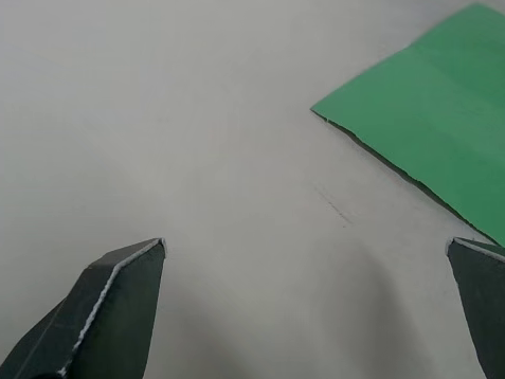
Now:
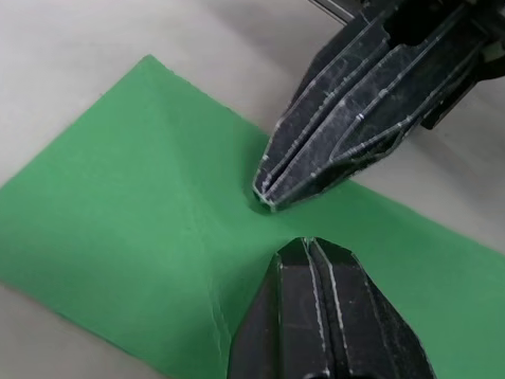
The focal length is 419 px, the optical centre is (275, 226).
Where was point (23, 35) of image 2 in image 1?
[333, 32]
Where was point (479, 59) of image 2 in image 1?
out of view
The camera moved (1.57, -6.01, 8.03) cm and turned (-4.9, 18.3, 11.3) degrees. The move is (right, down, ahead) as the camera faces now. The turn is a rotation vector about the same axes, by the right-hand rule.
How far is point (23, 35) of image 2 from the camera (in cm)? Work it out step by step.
Match in image 1: (333, 32)
Lens distortion: small
With the camera's turn undone = (333, 32) rotated by (4.9, -18.3, -11.3) degrees = (152, -13)
Disparity in x = 152 - 23 = 129 px
Pixels from centre = 152 - 275 = -123 px
Depth = (focal length * move right - pixels from centre * move ahead) / disparity = (419 * 1.57 - (-123) * 8.03) / 129 = (657.83 - (-987.69)) / 129 = 1645.52 / 129 = 12.8 cm
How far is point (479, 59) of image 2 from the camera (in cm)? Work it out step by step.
Match in image 1: out of view, so can't triangulate
Depth by eye: about 11.0 cm
